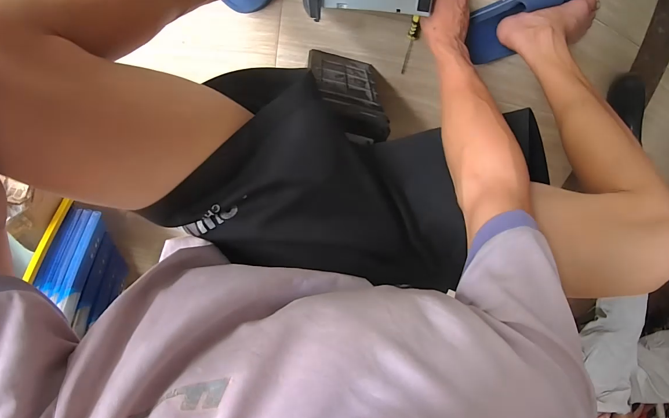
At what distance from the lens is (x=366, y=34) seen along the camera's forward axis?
1.834 feet

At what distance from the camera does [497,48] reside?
0.539 m

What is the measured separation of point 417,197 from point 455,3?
11.44 inches

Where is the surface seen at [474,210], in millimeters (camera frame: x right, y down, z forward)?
(136, 4, 327)

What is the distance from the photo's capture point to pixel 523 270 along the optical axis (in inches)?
10.13

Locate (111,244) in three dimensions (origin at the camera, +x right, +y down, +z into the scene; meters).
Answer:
(-0.562, 0.102, 0.775)

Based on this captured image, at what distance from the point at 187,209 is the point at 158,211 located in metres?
0.031

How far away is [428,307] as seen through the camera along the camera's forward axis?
25.6 centimetres

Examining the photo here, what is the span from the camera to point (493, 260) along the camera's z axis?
0.903ft

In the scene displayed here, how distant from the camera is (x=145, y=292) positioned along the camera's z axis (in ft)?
0.765

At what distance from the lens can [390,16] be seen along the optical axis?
0.532 m

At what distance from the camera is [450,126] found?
1.295ft

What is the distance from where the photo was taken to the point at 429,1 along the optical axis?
42.2cm

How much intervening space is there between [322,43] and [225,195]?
37.9cm

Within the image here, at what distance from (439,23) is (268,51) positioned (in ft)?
0.984

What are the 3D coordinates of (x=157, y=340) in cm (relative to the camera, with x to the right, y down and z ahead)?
(-10.9, 8.6, 19.4)
